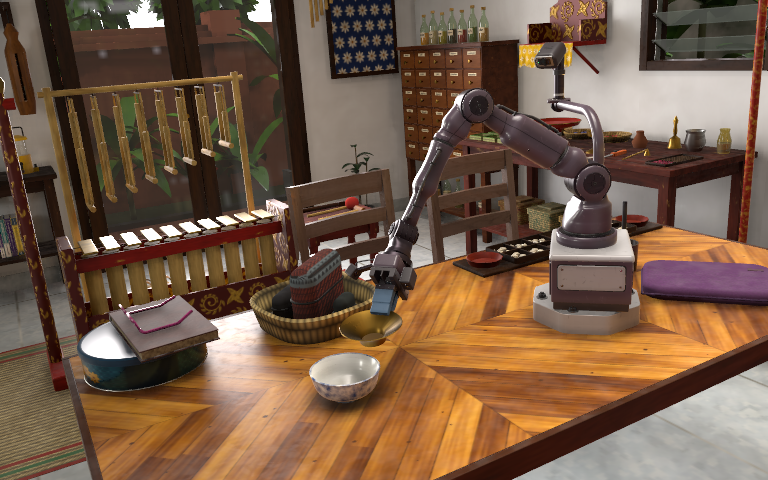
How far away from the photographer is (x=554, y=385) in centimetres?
124.2

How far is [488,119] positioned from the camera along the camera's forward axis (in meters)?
1.382

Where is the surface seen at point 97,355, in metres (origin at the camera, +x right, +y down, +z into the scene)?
(-0.571, 0.230, 1.338)

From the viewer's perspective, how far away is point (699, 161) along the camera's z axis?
3030 mm

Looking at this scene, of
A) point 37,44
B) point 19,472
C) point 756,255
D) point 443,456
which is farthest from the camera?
point 37,44

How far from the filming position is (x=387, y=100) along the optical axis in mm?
5473

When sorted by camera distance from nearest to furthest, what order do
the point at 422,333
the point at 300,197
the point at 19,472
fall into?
the point at 422,333 < the point at 300,197 < the point at 19,472

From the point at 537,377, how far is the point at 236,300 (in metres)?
2.191

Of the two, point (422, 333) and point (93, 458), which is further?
point (422, 333)

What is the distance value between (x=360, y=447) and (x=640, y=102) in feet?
10.434

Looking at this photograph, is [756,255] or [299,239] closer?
[756,255]

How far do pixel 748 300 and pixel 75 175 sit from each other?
411.4 cm

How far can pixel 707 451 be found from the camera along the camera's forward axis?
88.80 inches

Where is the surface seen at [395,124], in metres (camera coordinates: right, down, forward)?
(0.095, -0.957, 5.558)

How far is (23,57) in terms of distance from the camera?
13.105 ft

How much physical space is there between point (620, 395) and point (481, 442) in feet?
0.949

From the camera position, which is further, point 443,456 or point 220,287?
point 220,287

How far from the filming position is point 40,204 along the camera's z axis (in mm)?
4366

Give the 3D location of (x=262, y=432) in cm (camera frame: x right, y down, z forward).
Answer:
(-21.0, 33.2, 115.7)

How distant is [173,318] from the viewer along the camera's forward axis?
1.438 metres

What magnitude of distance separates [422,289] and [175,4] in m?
3.521

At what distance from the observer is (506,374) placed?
1.295 metres

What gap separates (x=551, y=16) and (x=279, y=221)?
85.10 inches
